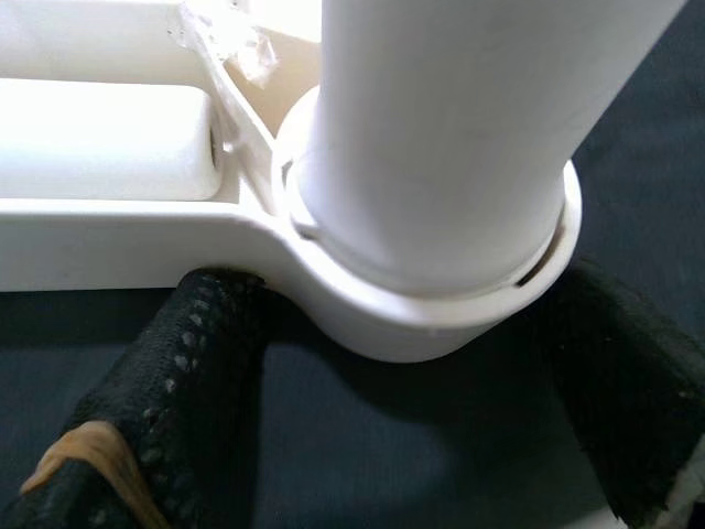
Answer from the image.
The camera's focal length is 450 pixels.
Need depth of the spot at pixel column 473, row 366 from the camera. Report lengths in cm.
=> 8.9 cm
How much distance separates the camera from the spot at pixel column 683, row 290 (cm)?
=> 9.4 cm
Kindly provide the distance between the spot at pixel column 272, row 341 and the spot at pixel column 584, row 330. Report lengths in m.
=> 0.058 m
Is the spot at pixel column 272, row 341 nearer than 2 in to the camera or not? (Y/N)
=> N
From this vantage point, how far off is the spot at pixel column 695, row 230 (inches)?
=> 4.0 in
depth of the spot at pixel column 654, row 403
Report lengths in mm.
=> 59 mm
